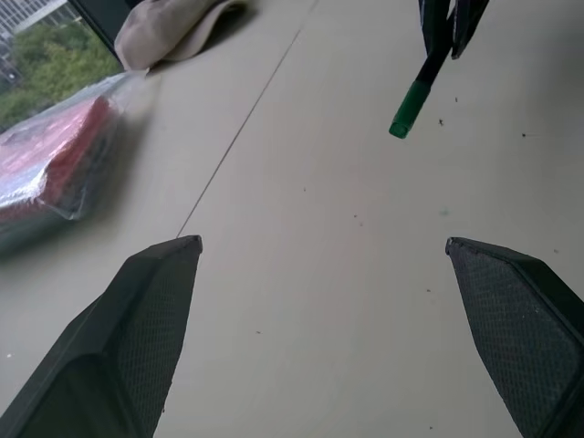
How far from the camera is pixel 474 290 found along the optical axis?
0.089 m

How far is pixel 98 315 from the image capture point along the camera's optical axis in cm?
6.1

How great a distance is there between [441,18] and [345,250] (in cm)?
12.0

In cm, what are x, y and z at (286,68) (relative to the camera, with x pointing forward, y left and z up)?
(34.5, 0.6, 14.7)

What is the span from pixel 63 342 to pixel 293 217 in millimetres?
166

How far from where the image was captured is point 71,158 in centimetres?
30.2

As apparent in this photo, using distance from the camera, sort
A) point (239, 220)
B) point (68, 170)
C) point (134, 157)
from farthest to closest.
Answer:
point (134, 157)
point (68, 170)
point (239, 220)

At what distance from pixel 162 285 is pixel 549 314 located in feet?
0.241

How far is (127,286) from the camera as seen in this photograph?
2.65 inches

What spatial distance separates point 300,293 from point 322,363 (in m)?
0.038

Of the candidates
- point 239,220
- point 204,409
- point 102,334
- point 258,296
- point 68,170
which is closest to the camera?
point 102,334

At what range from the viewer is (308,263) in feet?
0.634

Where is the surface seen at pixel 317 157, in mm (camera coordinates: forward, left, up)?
(244, -17, 43)

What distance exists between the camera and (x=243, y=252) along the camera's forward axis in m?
0.218

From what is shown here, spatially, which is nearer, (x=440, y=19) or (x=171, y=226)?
(x=440, y=19)

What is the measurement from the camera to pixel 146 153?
35.7cm

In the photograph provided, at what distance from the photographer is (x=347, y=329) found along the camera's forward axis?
0.161 meters

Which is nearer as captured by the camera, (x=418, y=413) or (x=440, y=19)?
(x=418, y=413)

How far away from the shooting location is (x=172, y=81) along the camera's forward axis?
0.445 metres

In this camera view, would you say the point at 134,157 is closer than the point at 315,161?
No

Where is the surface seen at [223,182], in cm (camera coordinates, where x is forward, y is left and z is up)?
(27.3, 5.3, 2.9)
